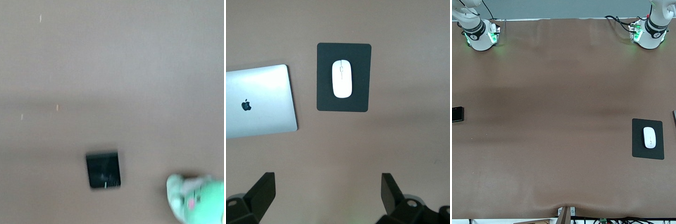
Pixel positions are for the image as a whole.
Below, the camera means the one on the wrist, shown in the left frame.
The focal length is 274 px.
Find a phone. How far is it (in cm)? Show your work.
Location: (103, 170)
Edge pixels: (101, 152), (105, 188)
Apparent size = sqrt((105 - 101)^2 + (188 - 152)^2) = 36 px
True size: about 8.3 cm
Distance from the camera = focal length * true size / apparent size = 274 * 8.3 / 36 = 63.2 cm
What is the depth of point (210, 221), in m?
0.450
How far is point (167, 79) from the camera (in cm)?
56.0
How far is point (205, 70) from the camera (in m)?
0.552
